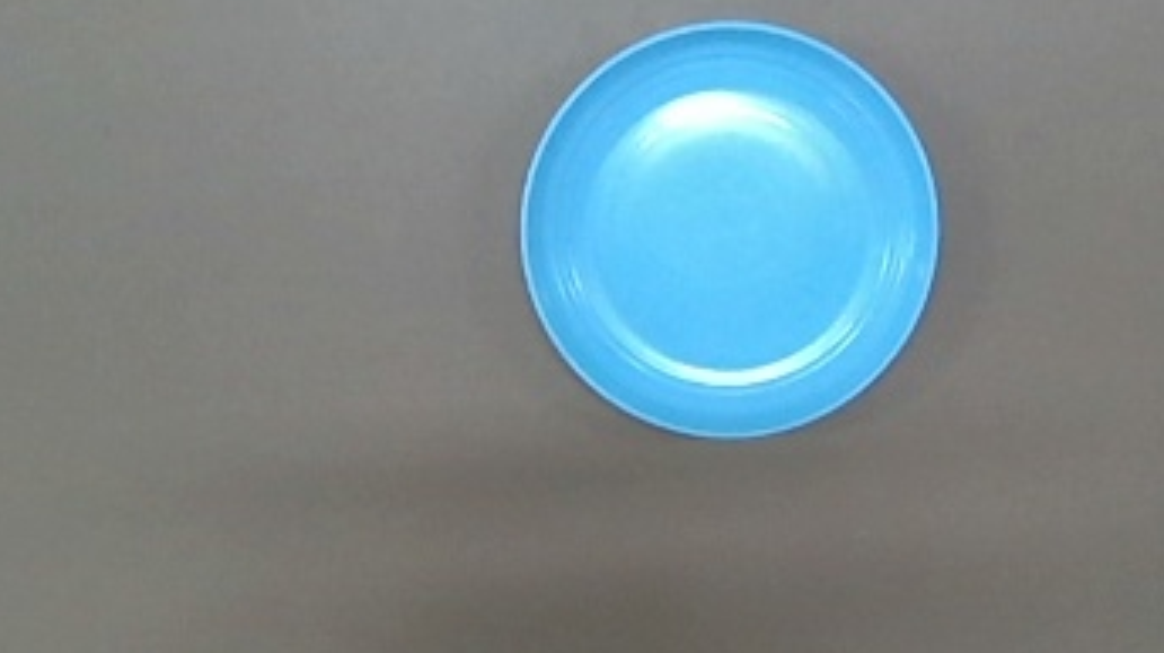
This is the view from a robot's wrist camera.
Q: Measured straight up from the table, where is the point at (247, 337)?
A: 0.0 inches
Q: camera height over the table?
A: 25.5 inches
